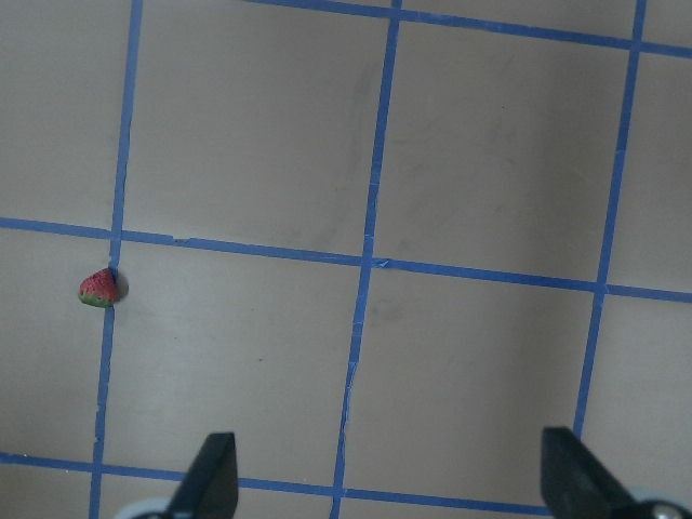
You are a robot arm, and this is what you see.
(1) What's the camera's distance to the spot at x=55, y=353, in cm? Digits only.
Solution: 48.9
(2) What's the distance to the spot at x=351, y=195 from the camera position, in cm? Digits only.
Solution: 48.6
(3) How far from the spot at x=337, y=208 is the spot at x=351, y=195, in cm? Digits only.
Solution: 1.8
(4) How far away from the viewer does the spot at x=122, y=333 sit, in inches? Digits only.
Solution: 19.3
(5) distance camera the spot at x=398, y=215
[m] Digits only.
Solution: 0.489
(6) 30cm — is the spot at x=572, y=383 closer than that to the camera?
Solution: no
